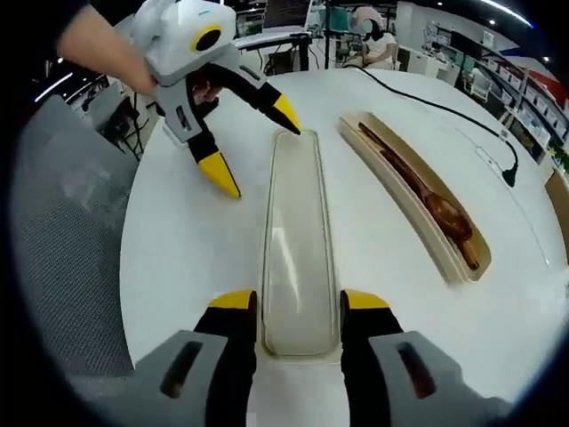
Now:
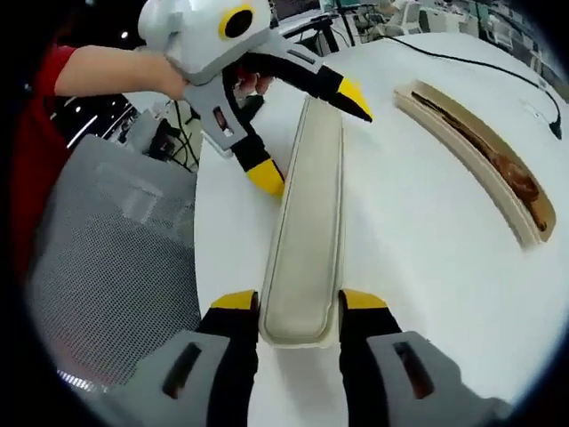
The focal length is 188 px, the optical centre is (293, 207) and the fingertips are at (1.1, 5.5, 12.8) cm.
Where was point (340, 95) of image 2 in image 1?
[274, 109]
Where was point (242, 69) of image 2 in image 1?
[201, 77]
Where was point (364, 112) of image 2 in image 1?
[293, 126]
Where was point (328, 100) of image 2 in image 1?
[265, 113]
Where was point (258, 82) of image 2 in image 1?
[210, 89]
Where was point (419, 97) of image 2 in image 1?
[365, 128]
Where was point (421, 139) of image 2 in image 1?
[353, 167]
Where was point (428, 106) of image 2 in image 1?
[370, 138]
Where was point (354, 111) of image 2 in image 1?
[285, 124]
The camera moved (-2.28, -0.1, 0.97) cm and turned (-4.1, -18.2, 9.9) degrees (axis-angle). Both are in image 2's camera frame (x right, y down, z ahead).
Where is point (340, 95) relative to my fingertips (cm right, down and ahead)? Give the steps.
Same point in image 1: (274, 109)
Lens distortion: too large to triangulate
Estimated depth ≈ 13.8 cm
Right of the camera ≈ 4.1 cm
Down from the camera ≈ -9.7 cm
Offset = (right, down, depth) − fingertips = (4.1, -9.7, 13.8) − (1.1, 5.5, 12.8) = (3.0, -15.2, 1.0) cm
Between the fingers? no
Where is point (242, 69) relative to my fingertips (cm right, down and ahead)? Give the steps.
Same point in image 1: (201, 77)
Lens distortion: too large to triangulate
Estimated depth ≈ 13.4 cm
Right of the camera ≈ -4.7 cm
Down from the camera ≈ -12.8 cm
Offset = (right, down, depth) − fingertips = (-4.7, -12.8, 13.4) − (1.1, 5.5, 12.8) = (-5.8, -18.3, 0.6) cm
Between the fingers? no
